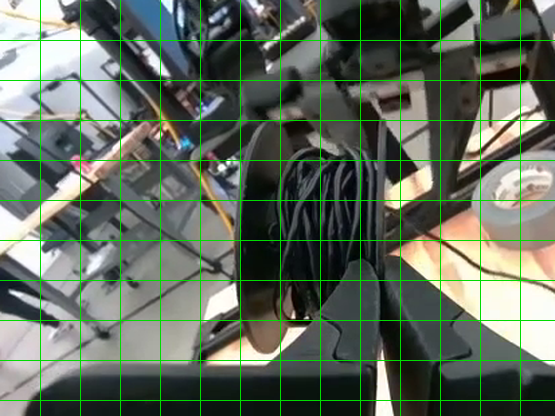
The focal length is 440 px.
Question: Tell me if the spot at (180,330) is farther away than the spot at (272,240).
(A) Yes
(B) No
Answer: (A) Yes

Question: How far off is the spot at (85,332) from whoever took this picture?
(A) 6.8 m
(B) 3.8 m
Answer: (B) 3.8 m

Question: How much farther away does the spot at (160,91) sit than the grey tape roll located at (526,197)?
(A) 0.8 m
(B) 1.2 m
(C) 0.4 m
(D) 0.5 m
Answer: (D) 0.5 m

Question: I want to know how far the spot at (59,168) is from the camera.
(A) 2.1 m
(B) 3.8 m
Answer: (B) 3.8 m

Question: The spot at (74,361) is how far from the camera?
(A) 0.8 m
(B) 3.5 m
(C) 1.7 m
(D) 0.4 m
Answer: (B) 3.5 m

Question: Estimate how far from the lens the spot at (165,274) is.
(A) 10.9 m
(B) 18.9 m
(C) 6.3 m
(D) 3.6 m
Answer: (D) 3.6 m

